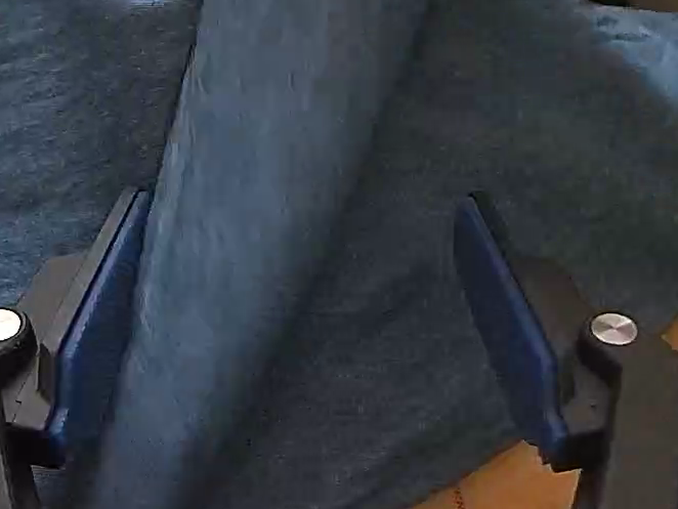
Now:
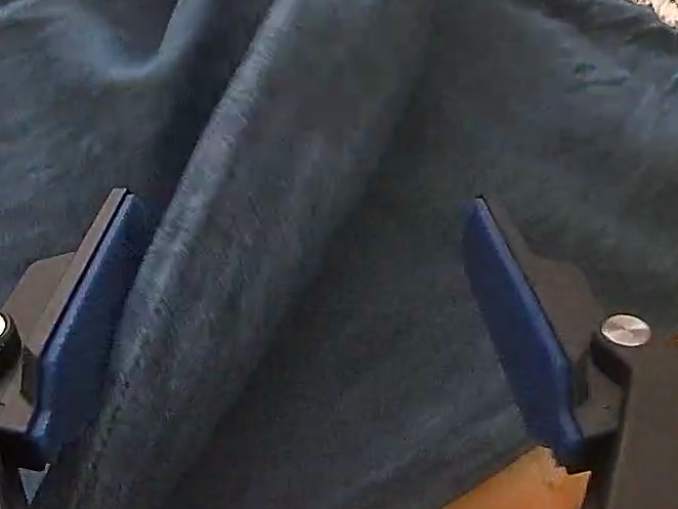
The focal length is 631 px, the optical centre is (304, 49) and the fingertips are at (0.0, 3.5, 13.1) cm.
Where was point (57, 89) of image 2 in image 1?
[70, 9]
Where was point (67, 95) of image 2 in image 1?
[80, 16]
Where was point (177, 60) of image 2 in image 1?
out of view
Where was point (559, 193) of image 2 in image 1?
[585, 140]
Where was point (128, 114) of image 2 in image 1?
[146, 43]
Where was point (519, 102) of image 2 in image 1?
[535, 52]
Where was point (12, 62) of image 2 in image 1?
out of view
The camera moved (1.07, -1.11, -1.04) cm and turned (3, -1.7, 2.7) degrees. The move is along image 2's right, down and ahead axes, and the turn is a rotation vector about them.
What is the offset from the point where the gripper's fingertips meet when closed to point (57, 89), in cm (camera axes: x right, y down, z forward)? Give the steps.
Same point in image 1: (70, 9)
Lens distortion: too large to triangulate
Estimated depth ≈ 14.7 cm
Right of the camera ≈ -6.1 cm
Down from the camera ≈ 1.0 cm
From the fingertips = (right, down, depth) - fingertips = (-6.1, 1.0, 14.7) - (0.0, 3.5, 13.1) = (-6.1, -2.5, 1.6) cm
Would closing now pinch that exact spot? no
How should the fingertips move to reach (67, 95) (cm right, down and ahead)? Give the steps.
Same point in image 1: (80, 16)
Lens distortion: too large to triangulate
Estimated depth ≈ 14.6 cm
Right of the camera ≈ -5.8 cm
Down from the camera ≈ 1.1 cm
From the fingertips = (right, down, depth) - fingertips = (-5.8, 1.1, 14.6) - (0.0, 3.5, 13.1) = (-5.8, -2.4, 1.5) cm
Would closing now pinch that exact spot? no
